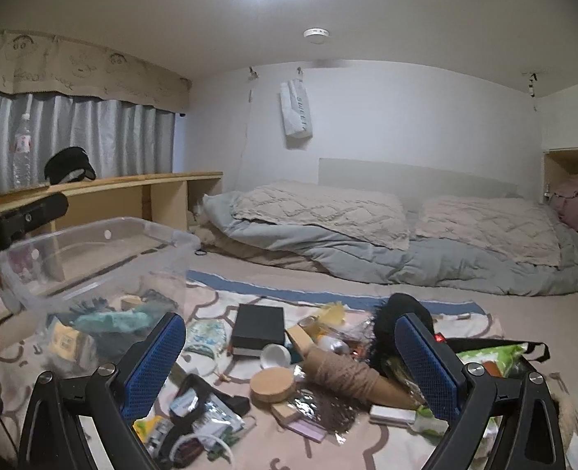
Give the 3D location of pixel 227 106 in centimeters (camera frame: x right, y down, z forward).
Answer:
(-36.0, -76.1, 133.3)

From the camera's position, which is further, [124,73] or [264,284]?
[124,73]

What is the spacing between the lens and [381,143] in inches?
46.07

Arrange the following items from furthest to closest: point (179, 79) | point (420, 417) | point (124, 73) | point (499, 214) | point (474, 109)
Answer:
point (179, 79), point (474, 109), point (124, 73), point (499, 214), point (420, 417)

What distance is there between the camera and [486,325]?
1.377ft

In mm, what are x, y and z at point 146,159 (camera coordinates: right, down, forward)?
(-766, -412, 1172)

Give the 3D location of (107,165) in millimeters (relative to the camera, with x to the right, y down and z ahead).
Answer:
(-842, -329, 928)

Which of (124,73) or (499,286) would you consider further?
(124,73)

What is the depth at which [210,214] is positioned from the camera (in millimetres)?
951

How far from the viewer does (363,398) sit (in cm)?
28.9

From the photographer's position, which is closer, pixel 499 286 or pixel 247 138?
pixel 499 286

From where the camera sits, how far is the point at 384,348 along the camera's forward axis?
1.047 ft

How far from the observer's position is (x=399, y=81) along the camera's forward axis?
3.476ft

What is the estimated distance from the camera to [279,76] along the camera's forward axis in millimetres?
1216

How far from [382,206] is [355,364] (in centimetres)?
68.9

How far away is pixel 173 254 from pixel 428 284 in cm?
74.9

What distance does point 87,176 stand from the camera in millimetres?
655

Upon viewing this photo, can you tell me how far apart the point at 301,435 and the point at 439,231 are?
807mm

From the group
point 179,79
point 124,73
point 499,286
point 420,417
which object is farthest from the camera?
point 179,79

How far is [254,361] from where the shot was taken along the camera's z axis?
40.7 centimetres

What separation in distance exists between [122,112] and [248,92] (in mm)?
703

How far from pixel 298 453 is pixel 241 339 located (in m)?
0.222

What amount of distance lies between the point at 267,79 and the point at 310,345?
1.368 m
